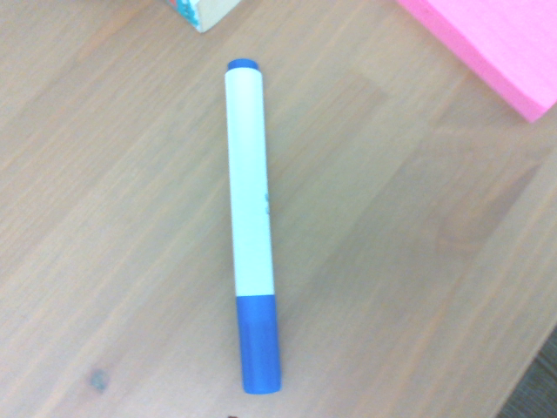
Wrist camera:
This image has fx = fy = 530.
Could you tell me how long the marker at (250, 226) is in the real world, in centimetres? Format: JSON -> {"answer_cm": 13.2}
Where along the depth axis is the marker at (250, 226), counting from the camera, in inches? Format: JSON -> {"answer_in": 8.2}
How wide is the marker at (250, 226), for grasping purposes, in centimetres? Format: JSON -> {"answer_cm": 1.5}
